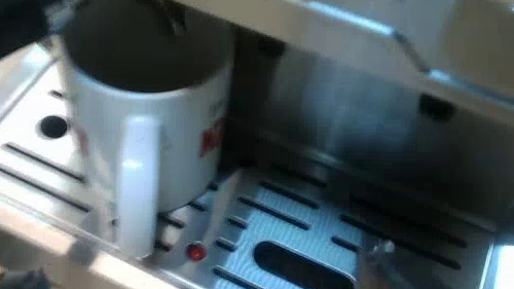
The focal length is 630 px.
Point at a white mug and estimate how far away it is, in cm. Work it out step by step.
Position in the image: (147, 83)
Edge pixels: (73, 115), (220, 136)
Apparent size = sqrt((220 - 73)**2 + (136 - 115)**2) = 148 px
True size ~ 7.4 cm
Depth = focal length * true size / apparent size = 630 * 7.4 / 148 = 31.5 cm
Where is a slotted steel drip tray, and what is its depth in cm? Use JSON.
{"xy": [284, 221], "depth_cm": 34.8}
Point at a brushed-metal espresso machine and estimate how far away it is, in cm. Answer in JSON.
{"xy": [371, 132], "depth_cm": 34.1}
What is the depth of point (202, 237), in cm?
33.9
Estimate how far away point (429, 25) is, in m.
0.155
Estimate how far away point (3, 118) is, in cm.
37.8
